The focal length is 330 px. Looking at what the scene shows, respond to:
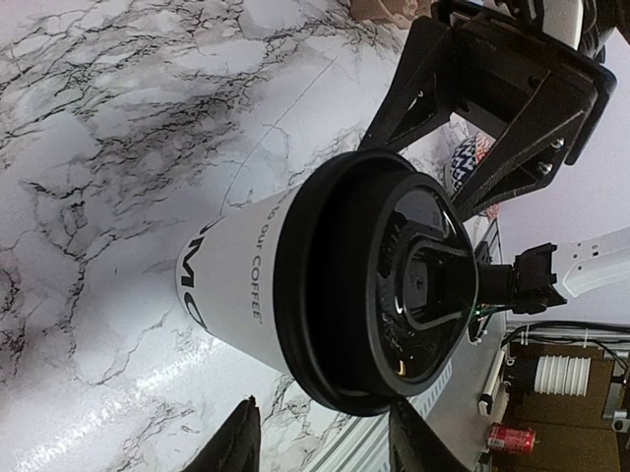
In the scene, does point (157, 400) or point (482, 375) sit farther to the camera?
point (482, 375)

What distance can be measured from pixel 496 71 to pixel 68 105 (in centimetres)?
20.6

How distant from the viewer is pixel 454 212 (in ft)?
0.376

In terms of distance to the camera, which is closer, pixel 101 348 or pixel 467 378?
pixel 101 348

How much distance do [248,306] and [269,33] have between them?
21.2 centimetres

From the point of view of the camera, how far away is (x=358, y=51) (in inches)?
11.52

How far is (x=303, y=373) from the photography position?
0.262ft

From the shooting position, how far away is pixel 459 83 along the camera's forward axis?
0.158 metres

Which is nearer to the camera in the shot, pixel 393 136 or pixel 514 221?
pixel 393 136

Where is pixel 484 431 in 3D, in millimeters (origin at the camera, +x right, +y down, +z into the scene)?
(357, 412, 587)

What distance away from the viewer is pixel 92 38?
0.124 meters

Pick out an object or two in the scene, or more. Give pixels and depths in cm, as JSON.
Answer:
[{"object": "cup", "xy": [247, 281], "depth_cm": 9.4}]

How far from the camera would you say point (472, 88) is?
0.504ft

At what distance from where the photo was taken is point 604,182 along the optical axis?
1.471 ft

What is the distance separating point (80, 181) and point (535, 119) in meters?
0.198

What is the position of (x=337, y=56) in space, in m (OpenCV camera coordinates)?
(0.014, -0.168, 0.268)

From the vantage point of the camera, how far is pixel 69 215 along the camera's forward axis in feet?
0.403

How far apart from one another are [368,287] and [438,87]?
12.7 cm
